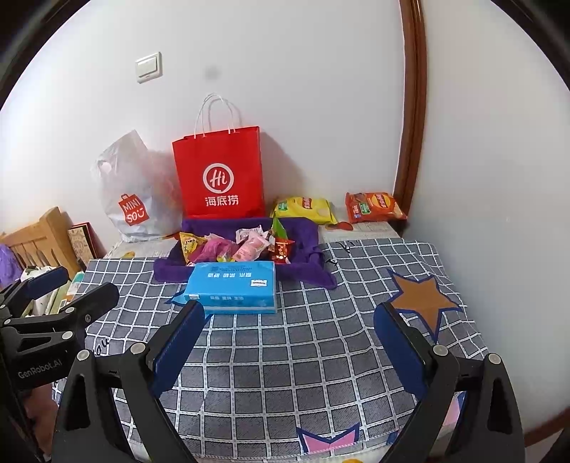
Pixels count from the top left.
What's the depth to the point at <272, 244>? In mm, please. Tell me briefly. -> 452 mm, roughly.
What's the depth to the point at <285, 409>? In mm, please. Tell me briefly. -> 226 mm, roughly.
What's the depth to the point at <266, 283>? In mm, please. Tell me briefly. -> 352 mm, roughly.
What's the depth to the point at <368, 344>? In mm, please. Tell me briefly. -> 294 mm, roughly.
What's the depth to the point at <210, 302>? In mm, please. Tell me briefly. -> 341 mm, roughly.
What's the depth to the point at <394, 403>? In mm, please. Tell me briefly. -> 211 mm, roughly.
